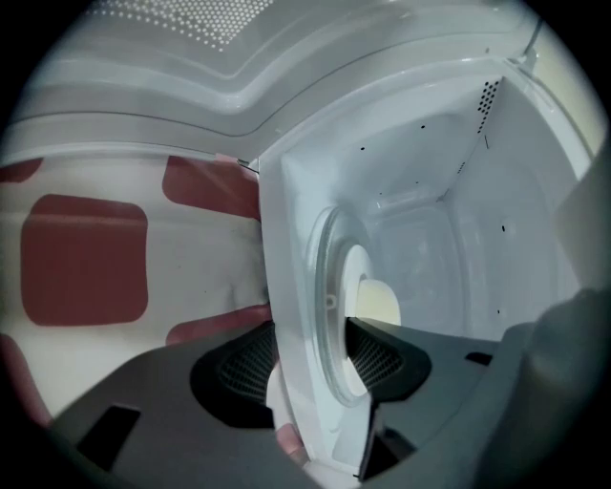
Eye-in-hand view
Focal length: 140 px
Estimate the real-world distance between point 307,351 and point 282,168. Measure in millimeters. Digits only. 130
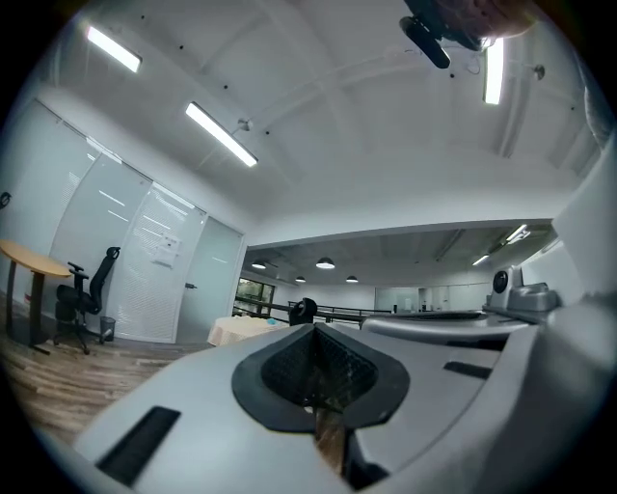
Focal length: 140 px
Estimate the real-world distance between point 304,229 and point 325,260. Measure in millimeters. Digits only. 1650
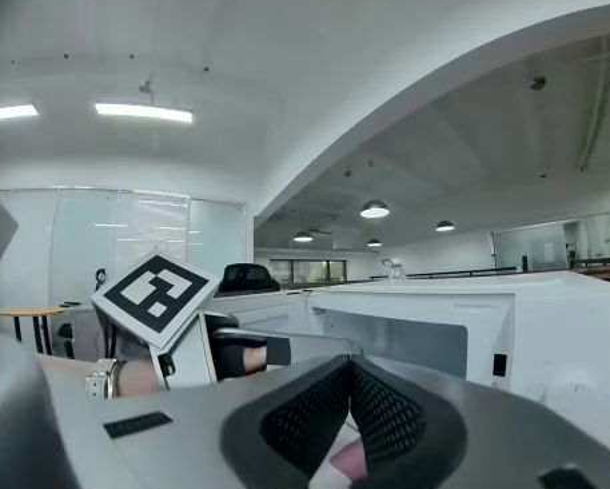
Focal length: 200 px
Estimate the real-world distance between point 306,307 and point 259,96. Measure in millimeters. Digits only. 3298
